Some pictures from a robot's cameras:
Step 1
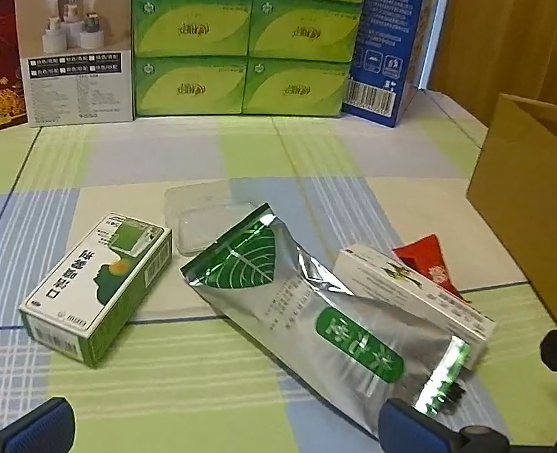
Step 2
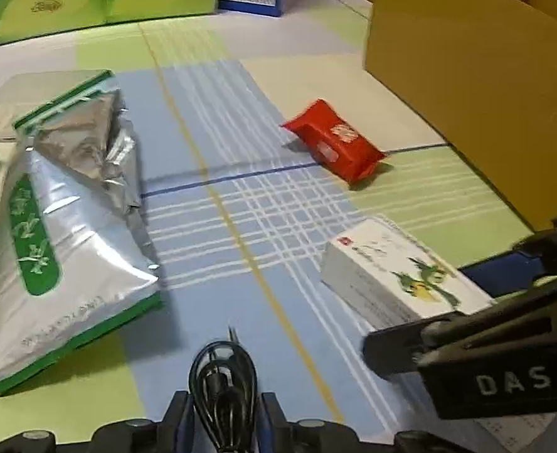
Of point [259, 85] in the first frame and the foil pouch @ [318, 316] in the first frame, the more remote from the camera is point [259, 85] in the first frame.
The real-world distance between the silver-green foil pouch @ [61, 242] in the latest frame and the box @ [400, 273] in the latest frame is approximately 14.5 centimeters.
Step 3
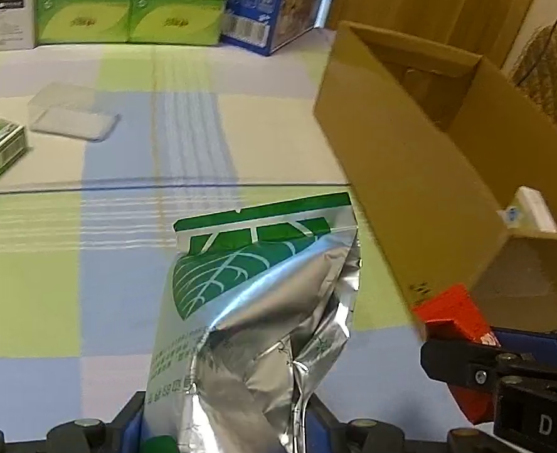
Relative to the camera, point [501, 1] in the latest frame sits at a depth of 88.3 centimeters.
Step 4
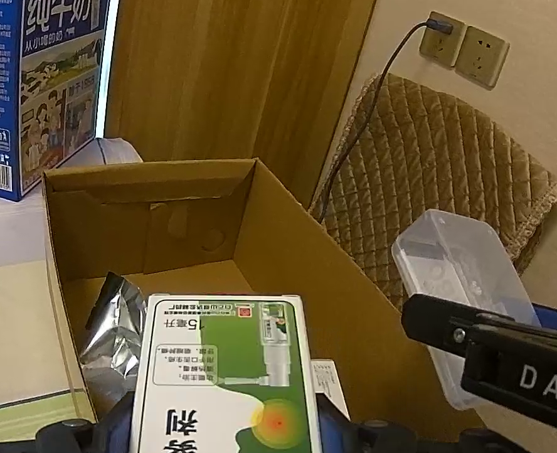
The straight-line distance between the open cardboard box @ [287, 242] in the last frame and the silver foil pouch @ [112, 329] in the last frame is 18.2 centimeters.
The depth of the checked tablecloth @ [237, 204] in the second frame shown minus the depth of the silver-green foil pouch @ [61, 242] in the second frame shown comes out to 8.4 centimeters.
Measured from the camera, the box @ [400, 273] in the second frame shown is 20.0 centimeters away.
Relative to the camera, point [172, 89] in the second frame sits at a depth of 36.5 centimeters.
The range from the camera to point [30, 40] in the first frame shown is 44.3 centimeters.
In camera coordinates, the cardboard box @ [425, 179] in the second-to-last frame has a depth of 35.0 centimeters.
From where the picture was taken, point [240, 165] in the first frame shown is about 48.6 centimeters away.
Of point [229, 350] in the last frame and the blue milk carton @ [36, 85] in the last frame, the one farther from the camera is the blue milk carton @ [36, 85] in the last frame.
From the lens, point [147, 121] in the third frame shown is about 48.6 centimeters away.
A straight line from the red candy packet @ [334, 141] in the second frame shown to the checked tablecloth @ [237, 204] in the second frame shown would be 7.6 centimeters long.
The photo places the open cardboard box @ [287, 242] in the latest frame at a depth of 43.5 centimeters.
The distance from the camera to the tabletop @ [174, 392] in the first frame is 26.6 centimeters.
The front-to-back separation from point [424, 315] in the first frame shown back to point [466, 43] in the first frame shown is 44.0 centimeters.
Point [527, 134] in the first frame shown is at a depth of 39.4 centimeters.
